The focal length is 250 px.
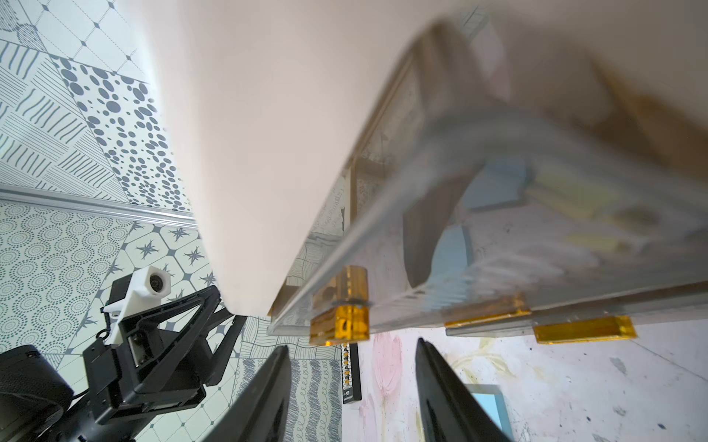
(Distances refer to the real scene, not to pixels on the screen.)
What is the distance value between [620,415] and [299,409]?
62.0cm

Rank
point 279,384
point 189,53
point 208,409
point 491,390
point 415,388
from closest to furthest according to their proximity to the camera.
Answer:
point 189,53
point 279,384
point 491,390
point 415,388
point 208,409

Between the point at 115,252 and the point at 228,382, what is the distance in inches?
16.46

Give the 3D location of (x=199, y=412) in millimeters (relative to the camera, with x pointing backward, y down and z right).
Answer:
(-539, 398, -327)

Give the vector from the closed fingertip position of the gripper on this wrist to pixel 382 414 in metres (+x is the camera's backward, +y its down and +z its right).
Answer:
(-0.335, 0.269, 0.056)

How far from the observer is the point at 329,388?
0.65m

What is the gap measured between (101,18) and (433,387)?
0.55 m

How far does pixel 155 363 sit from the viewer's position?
0.659 feet

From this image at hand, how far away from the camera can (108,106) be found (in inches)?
17.56

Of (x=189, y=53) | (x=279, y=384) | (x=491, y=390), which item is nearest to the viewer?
(x=189, y=53)

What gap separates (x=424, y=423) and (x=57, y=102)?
2.277ft

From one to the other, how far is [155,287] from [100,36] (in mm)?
357

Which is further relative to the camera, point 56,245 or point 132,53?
point 56,245

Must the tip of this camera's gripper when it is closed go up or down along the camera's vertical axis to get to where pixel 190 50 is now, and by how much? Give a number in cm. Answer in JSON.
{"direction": "up", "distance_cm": 7.4}

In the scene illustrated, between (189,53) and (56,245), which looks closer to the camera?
(189,53)

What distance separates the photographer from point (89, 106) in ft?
1.46

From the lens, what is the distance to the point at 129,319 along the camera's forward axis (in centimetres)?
21.7

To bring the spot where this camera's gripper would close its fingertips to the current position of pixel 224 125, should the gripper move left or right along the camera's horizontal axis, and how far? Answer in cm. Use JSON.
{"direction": "left", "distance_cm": 2.3}

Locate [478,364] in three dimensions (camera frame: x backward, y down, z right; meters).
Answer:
(-0.269, 0.150, 0.139)

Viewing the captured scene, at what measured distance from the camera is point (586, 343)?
187 millimetres

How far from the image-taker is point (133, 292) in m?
0.26

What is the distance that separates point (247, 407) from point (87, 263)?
806 millimetres

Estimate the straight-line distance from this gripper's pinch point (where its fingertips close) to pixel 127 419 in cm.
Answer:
22.4

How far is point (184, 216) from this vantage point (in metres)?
0.70

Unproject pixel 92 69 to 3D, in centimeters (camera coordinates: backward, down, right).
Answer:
(-39.6, -21.9, -41.2)

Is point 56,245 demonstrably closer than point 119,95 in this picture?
No

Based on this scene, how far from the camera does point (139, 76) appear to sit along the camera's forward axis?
0.41 meters
